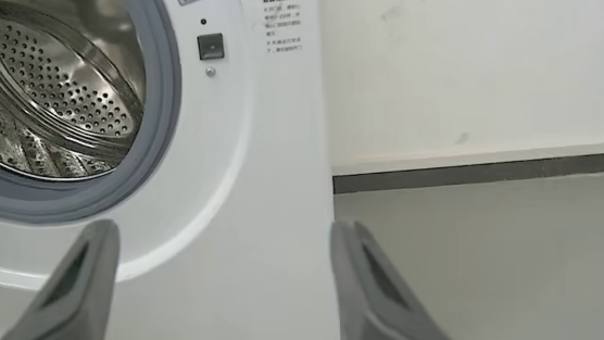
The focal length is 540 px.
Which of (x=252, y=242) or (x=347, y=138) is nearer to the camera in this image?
(x=252, y=242)

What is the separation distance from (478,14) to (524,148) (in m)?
0.295

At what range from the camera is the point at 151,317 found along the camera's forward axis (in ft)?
1.932

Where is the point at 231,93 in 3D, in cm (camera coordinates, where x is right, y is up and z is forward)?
(-6.5, 7.0, 49.0)

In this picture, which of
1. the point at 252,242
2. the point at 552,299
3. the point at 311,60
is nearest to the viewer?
the point at 311,60

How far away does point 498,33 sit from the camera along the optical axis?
1.063 m

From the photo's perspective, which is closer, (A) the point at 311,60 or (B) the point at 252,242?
(A) the point at 311,60

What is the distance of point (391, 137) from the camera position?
1.153 meters

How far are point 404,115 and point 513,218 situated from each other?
283mm

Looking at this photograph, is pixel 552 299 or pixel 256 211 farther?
pixel 552 299

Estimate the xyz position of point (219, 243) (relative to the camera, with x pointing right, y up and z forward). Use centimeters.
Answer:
(-8.5, -7.6, 54.4)

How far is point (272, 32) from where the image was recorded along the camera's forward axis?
451 mm

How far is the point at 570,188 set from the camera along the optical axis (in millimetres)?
1148

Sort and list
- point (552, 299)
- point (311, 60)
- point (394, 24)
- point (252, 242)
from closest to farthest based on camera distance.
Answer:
point (311, 60) → point (252, 242) → point (552, 299) → point (394, 24)

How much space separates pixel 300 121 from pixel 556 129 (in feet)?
2.723

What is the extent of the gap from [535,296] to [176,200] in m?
0.608

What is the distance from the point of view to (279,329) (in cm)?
59.9

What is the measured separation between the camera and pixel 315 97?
475 millimetres

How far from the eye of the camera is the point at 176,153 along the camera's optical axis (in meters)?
0.519

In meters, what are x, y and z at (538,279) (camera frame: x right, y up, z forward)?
(0.371, -0.176, 0.904)

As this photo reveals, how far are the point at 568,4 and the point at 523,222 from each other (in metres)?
0.394

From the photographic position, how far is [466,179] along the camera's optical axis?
1.186m

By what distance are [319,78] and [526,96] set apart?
77.3 cm
